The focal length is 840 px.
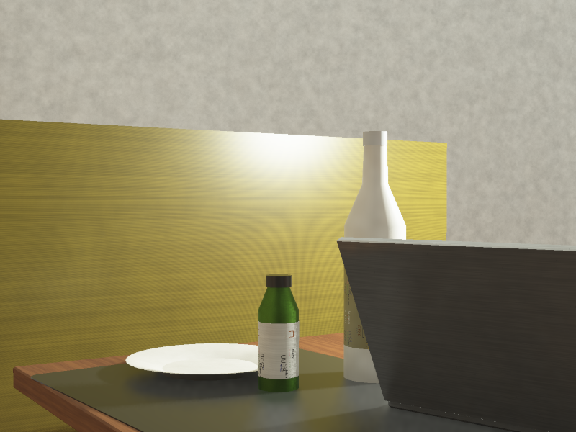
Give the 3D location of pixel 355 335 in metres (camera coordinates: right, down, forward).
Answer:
(0.081, 0.144, 1.010)

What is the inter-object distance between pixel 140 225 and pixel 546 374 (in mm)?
782

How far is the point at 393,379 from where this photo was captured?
0.861m

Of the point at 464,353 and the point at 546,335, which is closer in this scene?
the point at 546,335

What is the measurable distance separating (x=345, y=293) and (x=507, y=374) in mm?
299

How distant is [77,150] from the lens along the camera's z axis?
129.5 centimetres

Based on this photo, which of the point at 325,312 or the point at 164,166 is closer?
the point at 164,166

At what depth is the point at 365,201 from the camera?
3.327ft

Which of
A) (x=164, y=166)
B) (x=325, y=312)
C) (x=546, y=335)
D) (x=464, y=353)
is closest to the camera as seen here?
(x=546, y=335)

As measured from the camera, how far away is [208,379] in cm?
101.0

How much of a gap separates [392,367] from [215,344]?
0.385 meters

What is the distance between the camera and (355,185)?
158.8 cm

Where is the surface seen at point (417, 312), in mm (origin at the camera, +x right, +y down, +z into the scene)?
(123, 92, 797)

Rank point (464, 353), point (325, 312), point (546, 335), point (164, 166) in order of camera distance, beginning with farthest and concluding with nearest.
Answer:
point (325, 312)
point (164, 166)
point (464, 353)
point (546, 335)

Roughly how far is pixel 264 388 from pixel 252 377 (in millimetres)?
75

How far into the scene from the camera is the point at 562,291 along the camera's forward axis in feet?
2.251

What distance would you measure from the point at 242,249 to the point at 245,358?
357mm

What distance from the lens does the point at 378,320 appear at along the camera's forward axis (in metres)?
0.835

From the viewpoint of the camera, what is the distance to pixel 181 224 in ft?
4.569

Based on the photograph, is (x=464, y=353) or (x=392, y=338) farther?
(x=392, y=338)

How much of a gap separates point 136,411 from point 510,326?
1.269 ft

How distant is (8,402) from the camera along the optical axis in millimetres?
1244

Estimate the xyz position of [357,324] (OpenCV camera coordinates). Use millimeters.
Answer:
(83, 130, 1008)
